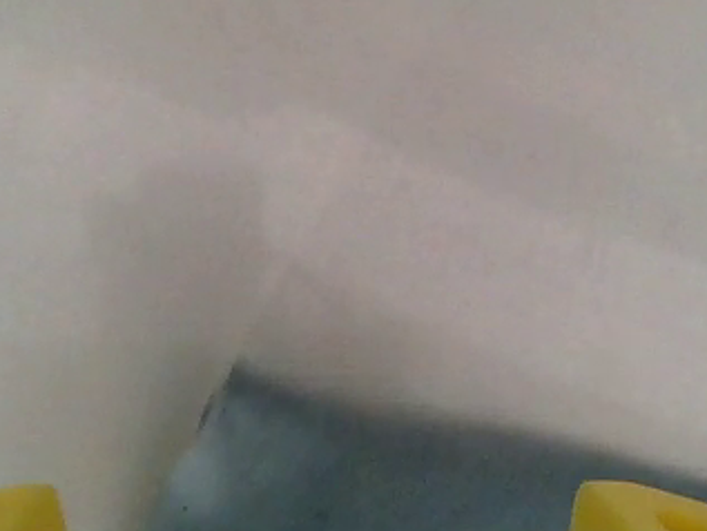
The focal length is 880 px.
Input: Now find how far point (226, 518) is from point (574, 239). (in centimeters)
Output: 7.7 centimeters
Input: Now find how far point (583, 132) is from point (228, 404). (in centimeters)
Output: 7.8 centimeters
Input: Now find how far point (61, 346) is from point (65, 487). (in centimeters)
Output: 2.3 centimeters
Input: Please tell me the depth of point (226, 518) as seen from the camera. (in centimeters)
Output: 14.8 centimeters
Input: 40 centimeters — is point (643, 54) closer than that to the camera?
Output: Yes
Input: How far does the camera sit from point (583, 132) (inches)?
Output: 6.2 inches
